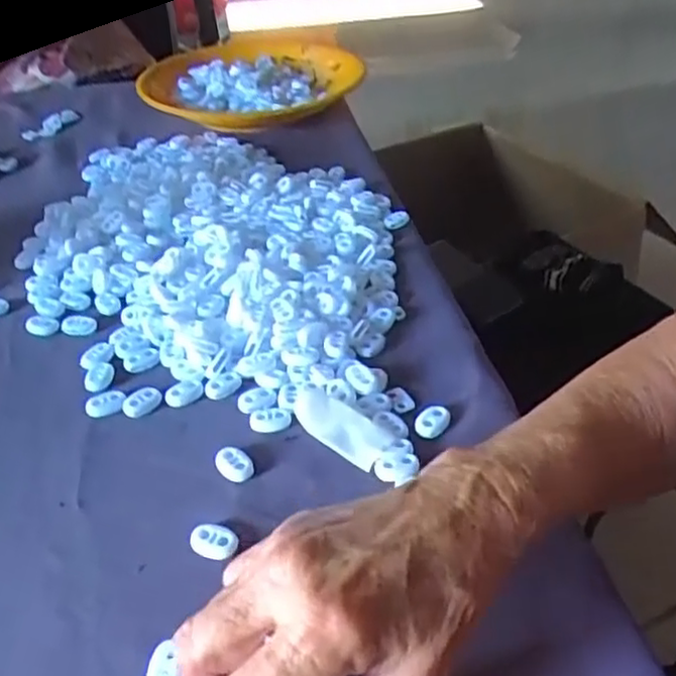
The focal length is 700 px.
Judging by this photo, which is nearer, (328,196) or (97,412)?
(97,412)

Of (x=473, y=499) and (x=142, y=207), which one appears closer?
(x=473, y=499)

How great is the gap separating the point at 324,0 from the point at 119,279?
1.706 metres

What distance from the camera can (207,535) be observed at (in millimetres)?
325

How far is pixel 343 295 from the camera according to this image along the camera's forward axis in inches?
18.04

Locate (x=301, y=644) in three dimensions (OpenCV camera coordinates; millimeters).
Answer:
(-11, 91, 208)

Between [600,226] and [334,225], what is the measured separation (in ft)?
2.375

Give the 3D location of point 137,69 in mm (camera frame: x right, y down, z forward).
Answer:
(-239, -321, 837)

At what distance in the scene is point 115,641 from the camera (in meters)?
0.290

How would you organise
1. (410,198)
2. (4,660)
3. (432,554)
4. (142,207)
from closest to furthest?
1. (432,554)
2. (4,660)
3. (142,207)
4. (410,198)

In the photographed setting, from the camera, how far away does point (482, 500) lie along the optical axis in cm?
24.5

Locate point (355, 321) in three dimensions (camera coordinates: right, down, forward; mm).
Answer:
(11, -11, 448)

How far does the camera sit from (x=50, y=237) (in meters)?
0.534

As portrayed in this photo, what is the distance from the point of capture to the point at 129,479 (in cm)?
35.9

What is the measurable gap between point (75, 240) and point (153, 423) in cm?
20.2

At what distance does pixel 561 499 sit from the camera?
0.262 metres

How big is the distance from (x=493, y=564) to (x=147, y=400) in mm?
233

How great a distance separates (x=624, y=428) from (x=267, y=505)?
0.553 ft

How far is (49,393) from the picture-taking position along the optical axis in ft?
1.361

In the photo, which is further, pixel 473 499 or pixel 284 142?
pixel 284 142

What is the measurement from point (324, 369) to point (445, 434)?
0.084m

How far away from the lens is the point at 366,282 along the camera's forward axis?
488 millimetres

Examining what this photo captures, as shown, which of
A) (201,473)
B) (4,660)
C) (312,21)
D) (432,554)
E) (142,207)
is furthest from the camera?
(312,21)
